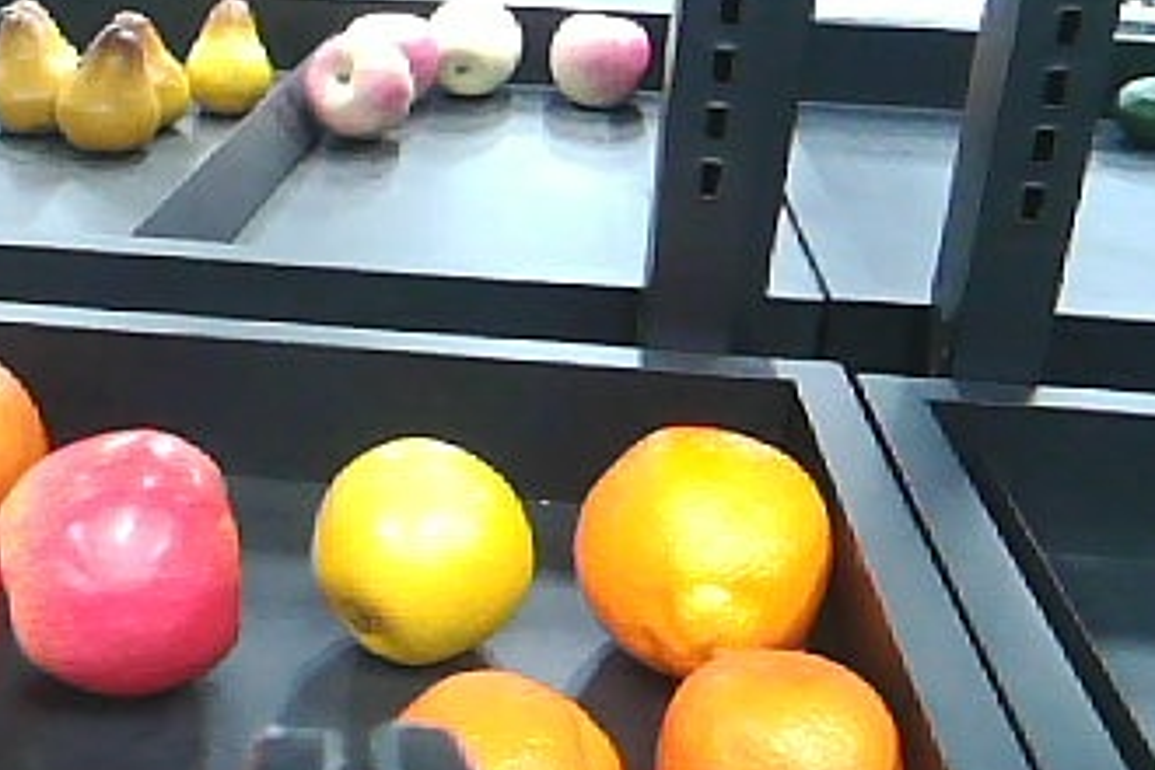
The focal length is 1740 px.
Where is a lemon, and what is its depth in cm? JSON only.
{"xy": [418, 530], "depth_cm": 61.7}
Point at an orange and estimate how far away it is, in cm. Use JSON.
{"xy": [778, 743], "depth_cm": 50.8}
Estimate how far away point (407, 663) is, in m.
0.650
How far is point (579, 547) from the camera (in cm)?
65.7
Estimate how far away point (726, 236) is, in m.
0.761
